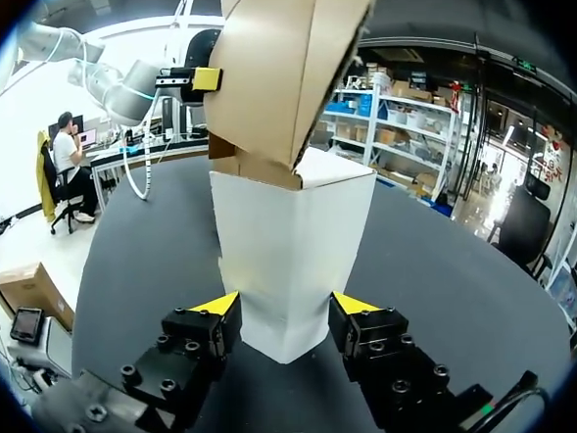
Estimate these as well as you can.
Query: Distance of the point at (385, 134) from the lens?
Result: 252 centimeters
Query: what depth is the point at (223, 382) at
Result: 10 centimeters
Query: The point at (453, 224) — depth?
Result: 38 centimeters
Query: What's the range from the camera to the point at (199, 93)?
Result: 22 centimeters
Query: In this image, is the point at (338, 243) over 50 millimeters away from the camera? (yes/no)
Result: Yes
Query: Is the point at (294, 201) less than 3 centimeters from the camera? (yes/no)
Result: No
